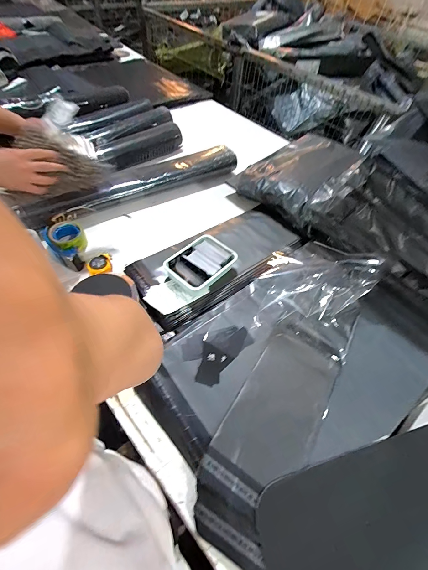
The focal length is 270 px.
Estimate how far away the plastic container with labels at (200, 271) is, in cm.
71.8
